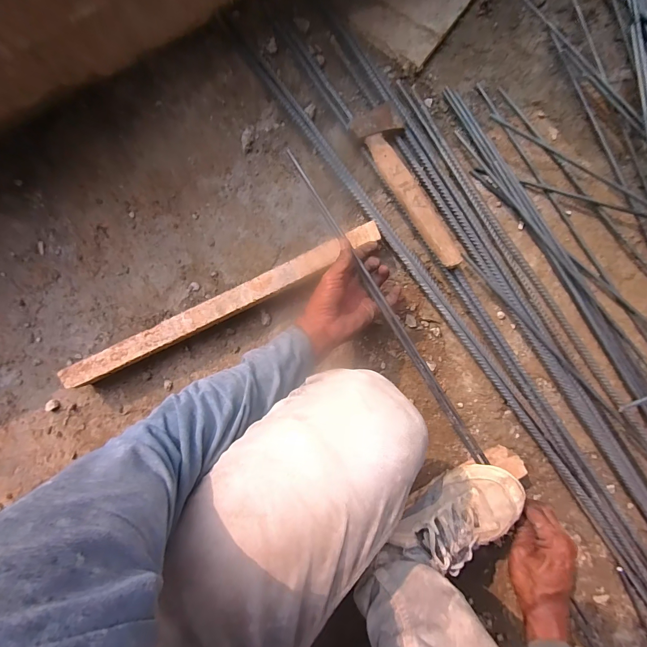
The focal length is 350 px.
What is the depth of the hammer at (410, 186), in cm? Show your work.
Edge pixels: (365, 112), (463, 259)
Real span across the view: about 27.4 cm
Span in pixels = sqrt((463 - 365)^2 + (259 - 112)^2) = 177 px
Distance = focal length * real span / span in pixels = 350 * 27.4 / 177 = 54.2 cm
